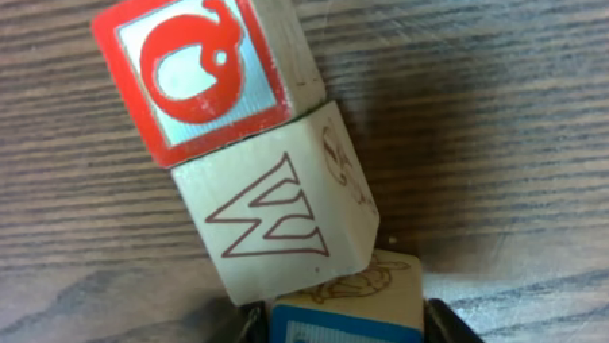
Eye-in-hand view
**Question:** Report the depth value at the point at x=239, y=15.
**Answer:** 7.4 cm

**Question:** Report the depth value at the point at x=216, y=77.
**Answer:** 7.7 cm

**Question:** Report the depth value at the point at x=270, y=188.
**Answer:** 8.1 cm

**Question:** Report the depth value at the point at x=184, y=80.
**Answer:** 7.9 cm

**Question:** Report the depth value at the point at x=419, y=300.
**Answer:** 9.0 cm

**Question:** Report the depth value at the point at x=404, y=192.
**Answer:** 10.6 cm

